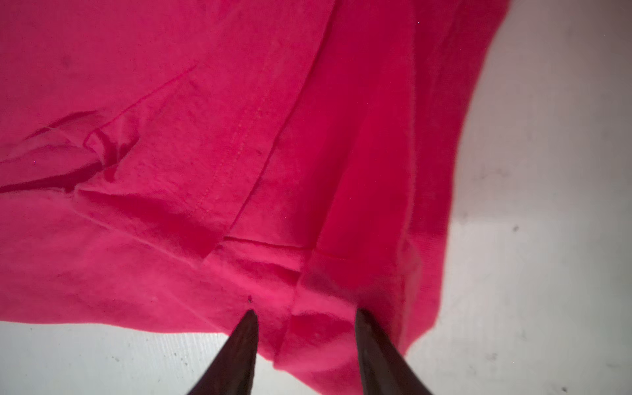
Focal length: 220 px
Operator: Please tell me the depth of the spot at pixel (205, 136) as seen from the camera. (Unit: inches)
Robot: 4.8 inches
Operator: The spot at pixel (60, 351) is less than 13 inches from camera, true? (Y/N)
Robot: Y
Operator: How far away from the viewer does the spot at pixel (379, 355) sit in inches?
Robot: 2.7 inches
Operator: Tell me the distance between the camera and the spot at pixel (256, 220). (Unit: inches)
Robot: 5.2 inches
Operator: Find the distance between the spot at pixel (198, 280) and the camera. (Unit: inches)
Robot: 5.9 inches
